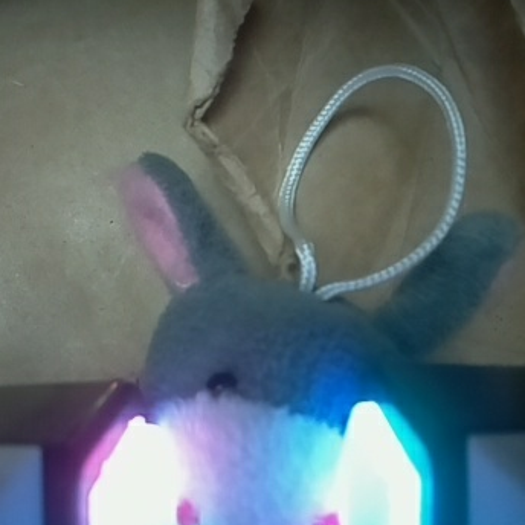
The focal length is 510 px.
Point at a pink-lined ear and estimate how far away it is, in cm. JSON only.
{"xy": [153, 219], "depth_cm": 9.3}
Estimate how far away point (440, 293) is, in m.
0.092
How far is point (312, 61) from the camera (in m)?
0.094
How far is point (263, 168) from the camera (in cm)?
9.0
